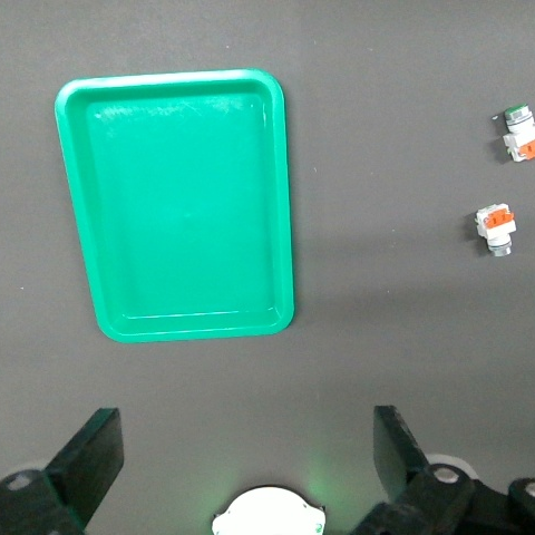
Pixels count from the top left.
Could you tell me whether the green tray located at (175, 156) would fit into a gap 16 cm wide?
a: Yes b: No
b
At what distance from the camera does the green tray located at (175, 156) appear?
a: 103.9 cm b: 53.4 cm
b
